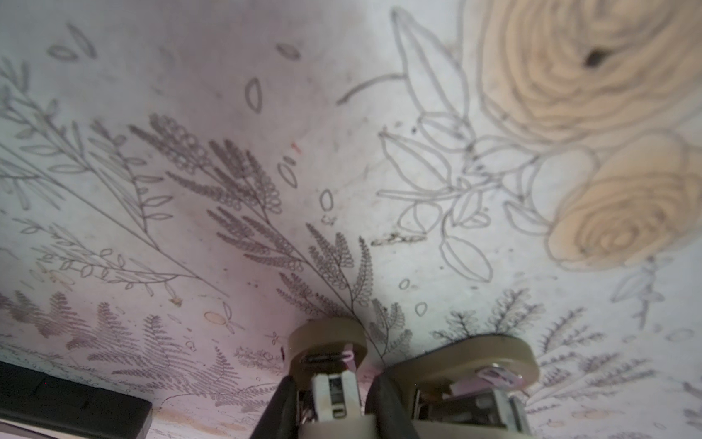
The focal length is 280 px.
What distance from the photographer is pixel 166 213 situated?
0.07 meters

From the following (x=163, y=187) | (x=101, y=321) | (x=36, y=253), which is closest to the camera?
(x=163, y=187)

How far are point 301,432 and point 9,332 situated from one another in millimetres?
179

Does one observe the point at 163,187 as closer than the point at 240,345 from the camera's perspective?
Yes

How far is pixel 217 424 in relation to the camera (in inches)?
8.57

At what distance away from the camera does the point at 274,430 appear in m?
0.07

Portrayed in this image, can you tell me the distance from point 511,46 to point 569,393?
5.33 inches

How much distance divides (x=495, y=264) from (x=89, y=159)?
0.333 ft

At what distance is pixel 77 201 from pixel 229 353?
84mm

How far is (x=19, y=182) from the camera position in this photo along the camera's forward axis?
0.07 m

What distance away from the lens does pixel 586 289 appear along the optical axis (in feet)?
0.25

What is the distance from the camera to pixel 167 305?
102 millimetres

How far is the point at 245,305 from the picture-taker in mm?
97

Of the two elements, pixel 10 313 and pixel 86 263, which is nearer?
pixel 86 263

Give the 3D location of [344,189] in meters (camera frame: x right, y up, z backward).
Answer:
(-0.002, 0.006, -0.062)

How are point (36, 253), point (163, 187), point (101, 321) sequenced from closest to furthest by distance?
point (163, 187) → point (36, 253) → point (101, 321)

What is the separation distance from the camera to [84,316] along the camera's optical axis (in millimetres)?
115

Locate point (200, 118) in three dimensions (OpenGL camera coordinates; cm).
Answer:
(-3.0, 1.8, -5.4)

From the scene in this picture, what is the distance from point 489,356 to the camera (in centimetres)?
8.9

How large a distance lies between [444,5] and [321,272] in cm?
6.3

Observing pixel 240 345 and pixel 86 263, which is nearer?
pixel 86 263

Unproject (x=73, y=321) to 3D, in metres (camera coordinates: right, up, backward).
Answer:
(-0.128, -0.044, -0.119)

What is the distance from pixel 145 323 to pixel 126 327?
0.56 inches
